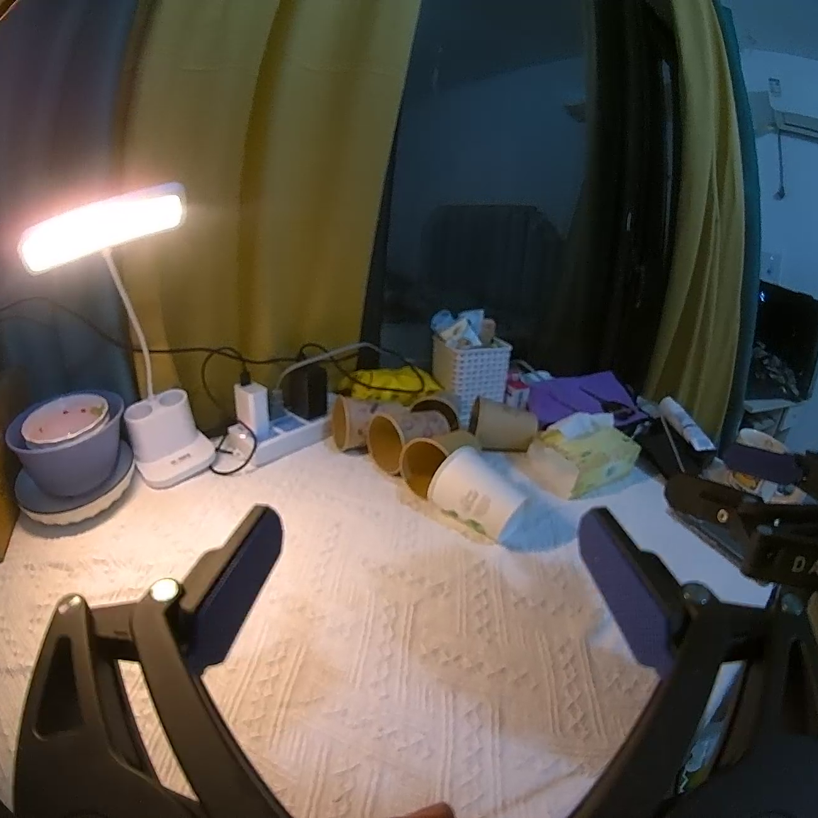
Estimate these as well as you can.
Who's closer to the camera, the desk lamp or the white basket?
(1) the white basket (2) the desk lamp
Answer:
(2)
How far does the white paper cup at <467, 489> extend at its longest?
(1) 86 millimetres (2) 22 millimetres (3) 35 millimetres (4) 55 millimetres
Answer:
(1)
What's the 3D distance the white basket at <470, 373> to the white paper cup at <467, 489>?
(1) 184 millimetres (2) 258 millimetres
Answer:
(2)
will need to grip the white paper cup at <467, 489>, how wide is it
(1) 60 millimetres (2) 40 millimetres
Answer:
(1)
